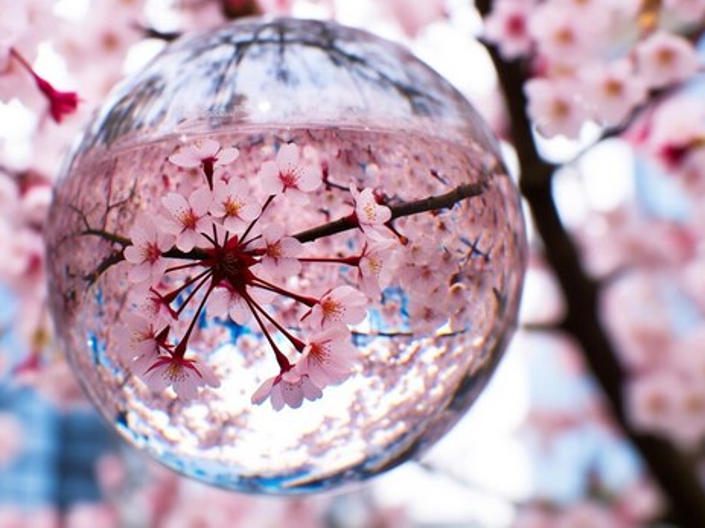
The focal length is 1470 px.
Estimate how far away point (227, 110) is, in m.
0.24
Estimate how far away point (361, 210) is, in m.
0.23
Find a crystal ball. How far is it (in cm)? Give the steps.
Location: (283, 256)
Opposite edges: (87, 393), (480, 119)
Size in the image = √((480 − 87)² + (393 − 119)²) = 479 px
Real size ≈ 8.0 cm
Depth = focal length × real size / size in the image = 1470 × 8.0 / 479 = 24.6 cm
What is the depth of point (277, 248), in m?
0.23
